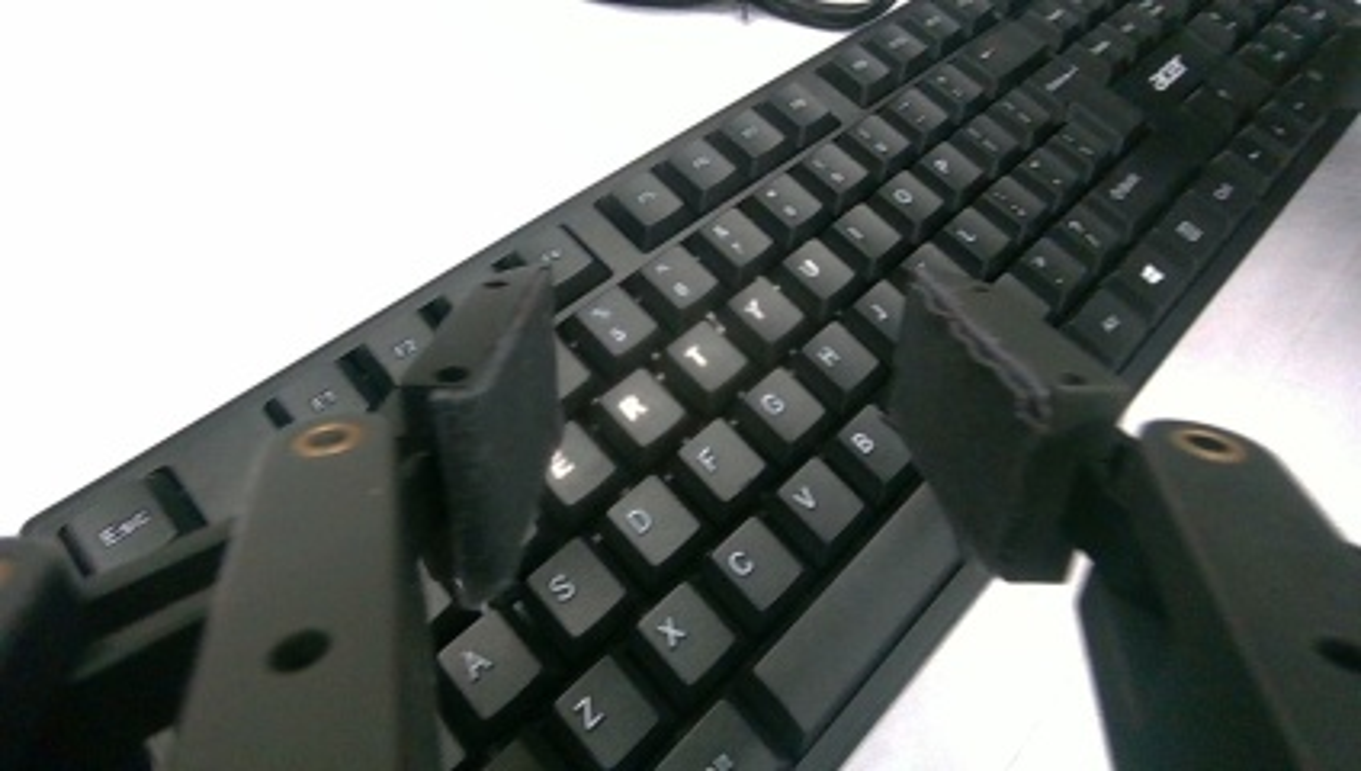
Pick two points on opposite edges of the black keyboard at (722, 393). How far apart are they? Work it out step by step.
Actual size ≈ 13.0 cm
Edge pixels: (600, 185), (898, 691)
Apparent size = √((898 − 600)² + (691 − 185)²) = 587 px
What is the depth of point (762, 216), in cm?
17.3
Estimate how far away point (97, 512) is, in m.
0.12
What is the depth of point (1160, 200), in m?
0.20
